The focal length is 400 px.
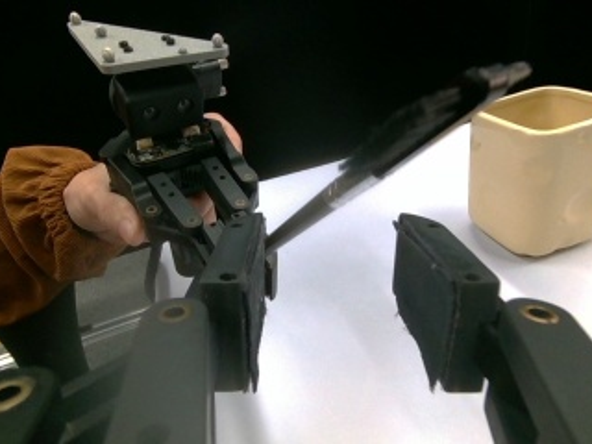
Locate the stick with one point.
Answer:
(367, 171)

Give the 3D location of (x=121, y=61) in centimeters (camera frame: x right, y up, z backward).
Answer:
(-8.6, 7.8, -19.5)

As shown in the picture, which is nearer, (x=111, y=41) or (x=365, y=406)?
(x=111, y=41)

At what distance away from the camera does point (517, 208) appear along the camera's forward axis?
0.299 metres

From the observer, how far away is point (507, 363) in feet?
0.212

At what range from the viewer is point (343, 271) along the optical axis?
1.160ft

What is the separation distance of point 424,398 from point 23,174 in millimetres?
309

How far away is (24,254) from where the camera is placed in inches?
11.54

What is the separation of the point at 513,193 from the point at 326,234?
6.84 inches

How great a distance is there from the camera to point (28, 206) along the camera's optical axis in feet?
0.925

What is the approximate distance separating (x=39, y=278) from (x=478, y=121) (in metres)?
0.361

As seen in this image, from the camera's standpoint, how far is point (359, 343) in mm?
283

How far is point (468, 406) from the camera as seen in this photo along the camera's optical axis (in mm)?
230

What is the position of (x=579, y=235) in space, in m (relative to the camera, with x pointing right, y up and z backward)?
(0.220, -0.011, -0.310)

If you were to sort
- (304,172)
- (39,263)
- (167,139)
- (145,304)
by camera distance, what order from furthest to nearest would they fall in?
1. (145,304)
2. (304,172)
3. (39,263)
4. (167,139)

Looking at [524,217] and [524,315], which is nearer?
[524,315]

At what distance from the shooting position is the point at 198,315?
2.55 inches

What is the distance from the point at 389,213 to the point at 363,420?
0.745ft
